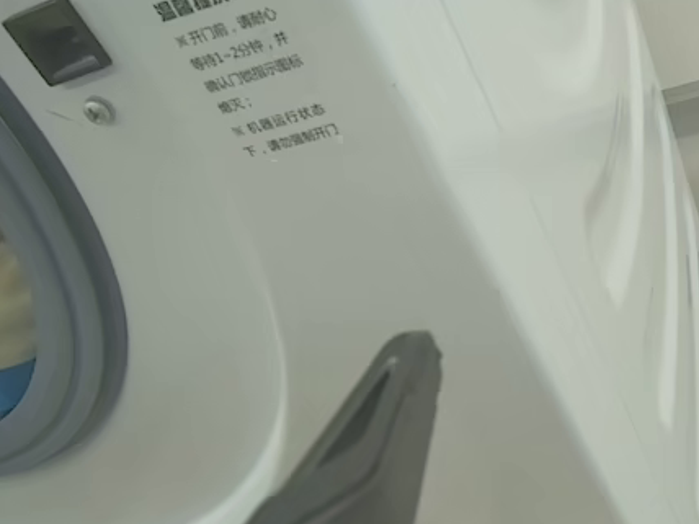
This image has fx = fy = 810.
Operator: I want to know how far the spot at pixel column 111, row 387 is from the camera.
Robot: 0.375 m
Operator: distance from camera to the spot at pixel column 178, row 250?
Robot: 0.306 m
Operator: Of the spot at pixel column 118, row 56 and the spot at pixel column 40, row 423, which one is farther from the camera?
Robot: the spot at pixel column 40, row 423
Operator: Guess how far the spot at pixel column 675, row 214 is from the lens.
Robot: 0.549 m
